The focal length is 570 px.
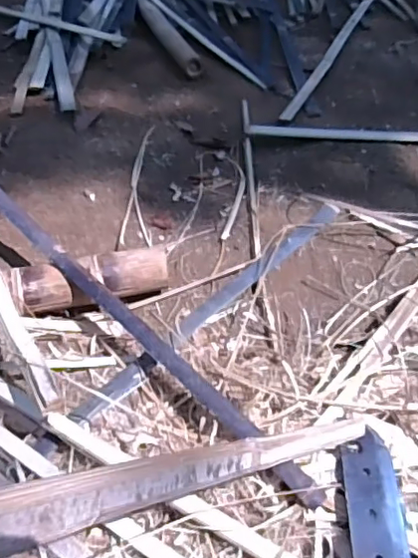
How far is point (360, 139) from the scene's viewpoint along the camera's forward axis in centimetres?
132.7

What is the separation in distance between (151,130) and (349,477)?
0.93m

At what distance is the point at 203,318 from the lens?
3.055 ft

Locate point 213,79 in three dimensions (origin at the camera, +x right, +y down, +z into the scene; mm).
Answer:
(12, -556, 1568)

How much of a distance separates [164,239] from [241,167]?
0.906 feet

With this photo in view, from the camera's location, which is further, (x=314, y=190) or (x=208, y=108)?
(x=208, y=108)

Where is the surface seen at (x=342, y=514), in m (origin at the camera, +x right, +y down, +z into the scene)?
(0.163, 0.285, 0.714)

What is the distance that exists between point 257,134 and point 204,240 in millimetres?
386

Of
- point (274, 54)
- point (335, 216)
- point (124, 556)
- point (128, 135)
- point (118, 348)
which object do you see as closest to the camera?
point (124, 556)

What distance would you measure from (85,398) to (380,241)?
23.64 inches

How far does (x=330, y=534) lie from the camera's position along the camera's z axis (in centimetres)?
70.6

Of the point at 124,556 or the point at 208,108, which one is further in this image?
the point at 208,108

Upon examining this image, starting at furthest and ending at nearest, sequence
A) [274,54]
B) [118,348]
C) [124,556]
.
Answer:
[274,54]
[118,348]
[124,556]

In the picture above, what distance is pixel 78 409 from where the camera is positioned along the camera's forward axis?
32.47 inches

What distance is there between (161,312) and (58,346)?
0.17 meters

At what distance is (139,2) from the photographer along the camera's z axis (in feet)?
6.22

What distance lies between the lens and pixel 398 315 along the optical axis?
0.89m

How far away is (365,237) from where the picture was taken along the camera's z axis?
1.08 metres

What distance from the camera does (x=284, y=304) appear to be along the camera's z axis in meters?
0.96

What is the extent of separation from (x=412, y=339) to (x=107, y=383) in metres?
0.48

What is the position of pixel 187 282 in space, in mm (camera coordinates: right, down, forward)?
(-38, 5, 1012)

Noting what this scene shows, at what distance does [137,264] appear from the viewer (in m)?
0.92

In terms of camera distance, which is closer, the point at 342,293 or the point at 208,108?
the point at 342,293
